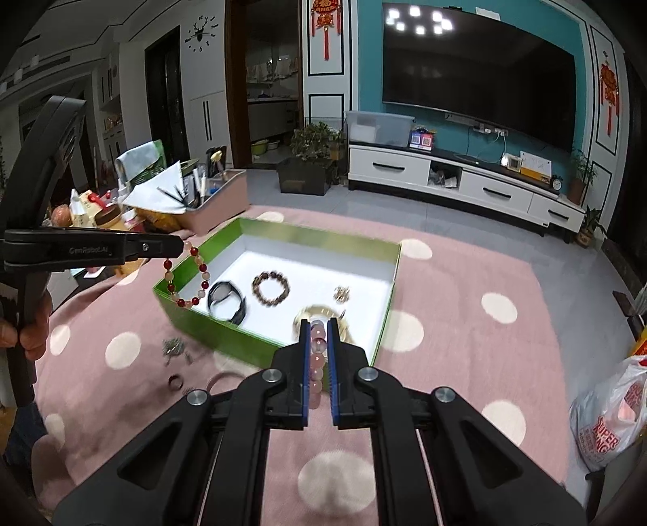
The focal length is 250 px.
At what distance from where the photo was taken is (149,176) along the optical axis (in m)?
0.58

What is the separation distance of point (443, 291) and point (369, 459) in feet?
0.91

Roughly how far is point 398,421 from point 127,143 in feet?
13.36

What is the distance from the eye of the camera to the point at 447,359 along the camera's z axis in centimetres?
26.6

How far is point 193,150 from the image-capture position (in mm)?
2691

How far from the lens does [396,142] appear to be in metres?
1.59

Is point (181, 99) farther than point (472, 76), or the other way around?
point (181, 99)

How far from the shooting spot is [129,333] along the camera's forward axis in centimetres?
29.1

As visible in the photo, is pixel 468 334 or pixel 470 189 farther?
pixel 470 189

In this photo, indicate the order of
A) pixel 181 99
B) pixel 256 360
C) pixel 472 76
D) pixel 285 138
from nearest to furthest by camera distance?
pixel 256 360
pixel 472 76
pixel 181 99
pixel 285 138

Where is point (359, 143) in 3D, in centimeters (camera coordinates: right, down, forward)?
(28.7, -87.1, 166.6)

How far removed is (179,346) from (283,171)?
1.75 m

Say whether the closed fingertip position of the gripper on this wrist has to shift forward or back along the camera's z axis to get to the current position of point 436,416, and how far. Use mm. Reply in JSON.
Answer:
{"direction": "back", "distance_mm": 75}

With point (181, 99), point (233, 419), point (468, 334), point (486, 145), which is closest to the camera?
point (233, 419)

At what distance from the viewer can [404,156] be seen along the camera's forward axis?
158.5cm

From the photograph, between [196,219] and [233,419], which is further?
[196,219]

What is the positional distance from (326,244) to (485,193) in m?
1.67

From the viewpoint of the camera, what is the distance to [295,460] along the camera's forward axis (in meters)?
0.18

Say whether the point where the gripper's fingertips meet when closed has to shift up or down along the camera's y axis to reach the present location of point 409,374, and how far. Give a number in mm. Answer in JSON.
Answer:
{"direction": "down", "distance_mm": 93}

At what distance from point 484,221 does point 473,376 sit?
1747mm

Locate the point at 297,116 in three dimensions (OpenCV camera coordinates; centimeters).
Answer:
(-36.3, -238.0, 354.3)

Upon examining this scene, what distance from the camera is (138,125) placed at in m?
2.50

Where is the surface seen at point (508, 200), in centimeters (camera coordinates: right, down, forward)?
(138.3, -45.7, 140.0)

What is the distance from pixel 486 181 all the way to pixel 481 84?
783mm

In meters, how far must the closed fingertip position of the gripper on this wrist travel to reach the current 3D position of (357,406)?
0.07

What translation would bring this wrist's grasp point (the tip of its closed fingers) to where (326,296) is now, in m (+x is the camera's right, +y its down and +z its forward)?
(0.009, 0.013, 0.233)

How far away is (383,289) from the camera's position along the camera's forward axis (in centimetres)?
37.0
